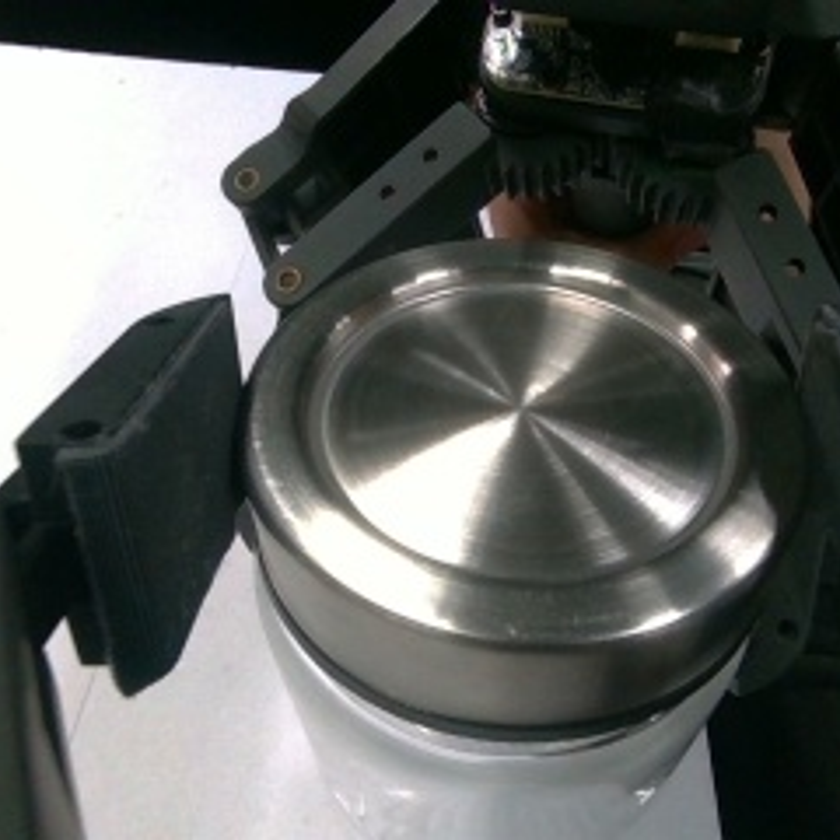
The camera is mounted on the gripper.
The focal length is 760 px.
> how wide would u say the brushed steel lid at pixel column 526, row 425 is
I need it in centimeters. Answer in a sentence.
The physical width of the brushed steel lid at pixel column 526, row 425 comes out to 6.1 cm.
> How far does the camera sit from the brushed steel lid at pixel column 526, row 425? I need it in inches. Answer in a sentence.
Looking through the camera, the brushed steel lid at pixel column 526, row 425 is about 3.6 in away.
